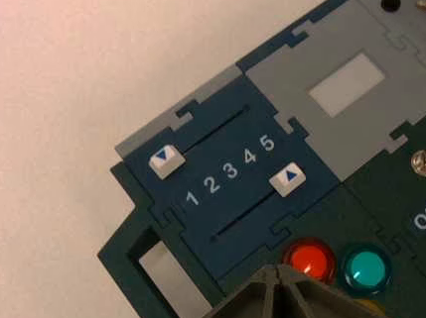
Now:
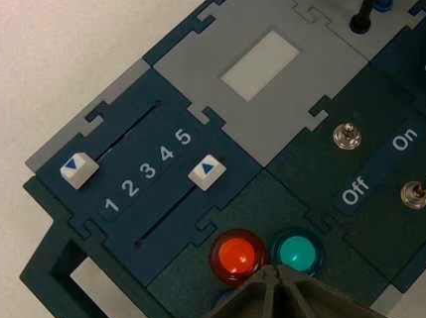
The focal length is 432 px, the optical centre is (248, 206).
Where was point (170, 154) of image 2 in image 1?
[253, 157]
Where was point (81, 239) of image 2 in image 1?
[160, 227]
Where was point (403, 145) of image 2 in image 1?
out of view
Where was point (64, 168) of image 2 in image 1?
[153, 158]
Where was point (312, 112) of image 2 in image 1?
[392, 135]
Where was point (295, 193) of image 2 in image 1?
[369, 211]
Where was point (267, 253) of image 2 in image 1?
[337, 264]
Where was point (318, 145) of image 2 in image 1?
[395, 167]
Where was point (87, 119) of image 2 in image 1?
[178, 114]
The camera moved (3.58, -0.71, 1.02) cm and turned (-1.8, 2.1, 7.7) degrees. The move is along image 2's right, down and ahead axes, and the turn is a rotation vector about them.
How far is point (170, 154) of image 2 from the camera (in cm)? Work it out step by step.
Match in image 1: (253, 157)
Lens distortion: small
Corrected for the turn = (253, 157) rotated by (1.8, -2.1, -7.7) degrees = (230, 144)
Parallax in x = 230 − 170 = 60 px
Pixels from centre = 230 − 248 = -18 px
Depth = (focal length × move right − pixels from centre × move ahead) / parallax = (432 × 3.58 − (-18) × 1.02) / 60 = (1546.56 − (-18.36)) / 60 = 1564.92 / 60 = 26.1 cm
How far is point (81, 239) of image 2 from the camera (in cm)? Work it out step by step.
Match in image 1: (160, 227)
Lens distortion: small
Corrected for the turn = (160, 227) rotated by (1.8, -2.1, -7.7) degrees = (146, 226)
Parallax in x = 146 − 81 = 65 px
Pixels from centre = 146 − 248 = -102 px
Depth = (focal length × move right − pixels from centre × move ahead) / parallax = (432 × 3.58 − (-102) × 1.02) / 65 = (1546.56 − (-104.04)) / 65 = 1650.6 / 65 = 25.4 cm
